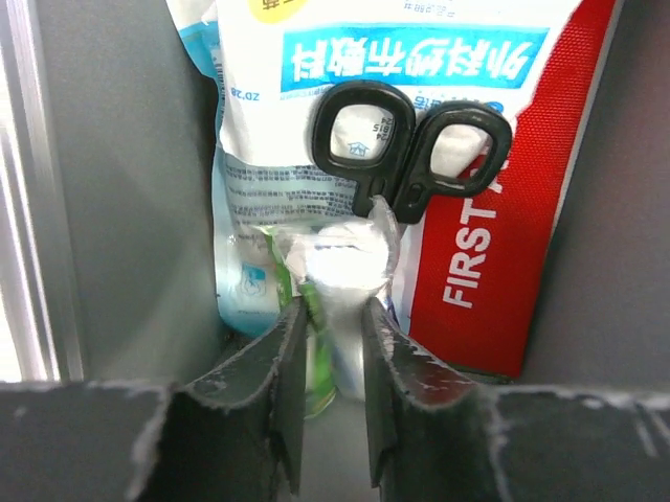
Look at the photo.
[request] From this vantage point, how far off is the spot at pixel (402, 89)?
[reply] 121 mm from the camera.
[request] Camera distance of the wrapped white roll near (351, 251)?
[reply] The wrapped white roll near (351, 251) sits about 134 mm away.
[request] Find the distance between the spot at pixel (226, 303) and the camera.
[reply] Roughly 198 mm.
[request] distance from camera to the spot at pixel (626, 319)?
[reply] Depth: 125 mm.
